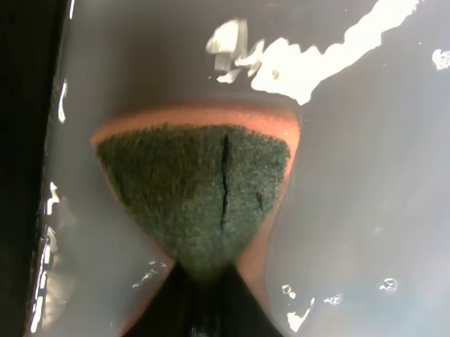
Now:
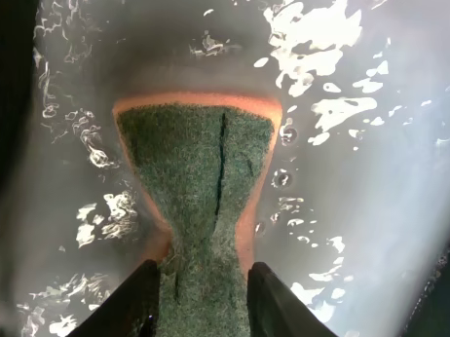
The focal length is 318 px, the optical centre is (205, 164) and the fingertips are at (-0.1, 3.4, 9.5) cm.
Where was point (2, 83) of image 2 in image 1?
[9, 73]
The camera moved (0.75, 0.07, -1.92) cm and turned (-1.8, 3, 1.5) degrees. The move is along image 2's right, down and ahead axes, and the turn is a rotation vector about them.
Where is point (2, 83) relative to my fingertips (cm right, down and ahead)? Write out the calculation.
In image 1: (9, 73)
Lens distortion: small
With the camera's turn undone = (9, 73) rotated by (1.8, -3, -1.5) degrees = (-19, 64)
Parallax in x = -19 − 2 = -21 px
Pixels from centre = -19 − 205 = -224 px
Depth = (focal length × move right − pixels from centre × move ahead) ÷ parallax = (318 × 0.75 − (-224) × (-1.92)) ÷ (-21) = (238.5 − 430.08) ÷ (-21) = -191.58 ÷ (-21) = 9.1 cm
Right of the camera = (x − centre x) × depth ÷ focal length = (2 − 205) × 9.1 ÷ 318 = -5.8 cm
Down from the camera = (y − centre y) × depth ÷ focal length = (83 − 164) × 9.1 ÷ 318 = -2.3 cm
From the fingertips = (right, down, depth) − fingertips = (-5.8, -2.3, 9.1) − (-0.1, 3.4, 9.5) = (-5.7, -5.7, -0.4) cm
If I closed now, would that point be between the fingertips? no
